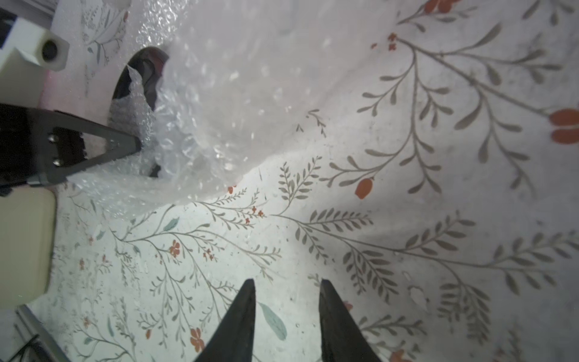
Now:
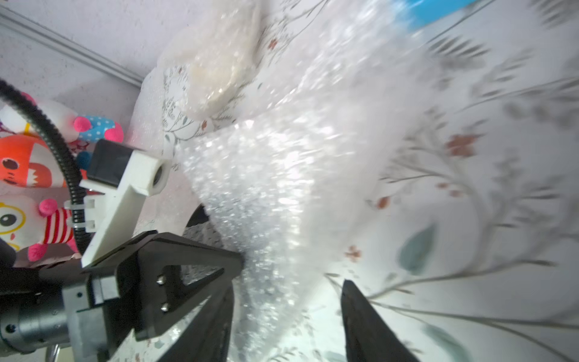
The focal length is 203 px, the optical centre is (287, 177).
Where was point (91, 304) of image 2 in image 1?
out of view
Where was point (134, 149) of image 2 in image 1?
moved
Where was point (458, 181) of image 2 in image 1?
out of view
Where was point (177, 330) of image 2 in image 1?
[116, 207]
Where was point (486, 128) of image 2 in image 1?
out of view
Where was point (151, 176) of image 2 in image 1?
moved
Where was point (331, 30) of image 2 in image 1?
out of view
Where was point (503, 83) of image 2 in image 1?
out of view
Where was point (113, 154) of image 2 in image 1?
moved
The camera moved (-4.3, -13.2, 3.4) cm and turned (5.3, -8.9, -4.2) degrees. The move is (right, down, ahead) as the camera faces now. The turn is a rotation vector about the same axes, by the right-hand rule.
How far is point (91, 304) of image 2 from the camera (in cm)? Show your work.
In image 1: out of view, so can't triangulate
Depth ≈ 12.3 cm
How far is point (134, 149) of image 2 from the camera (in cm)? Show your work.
In image 1: it moved, so can't triangulate
Depth ≈ 15.7 cm
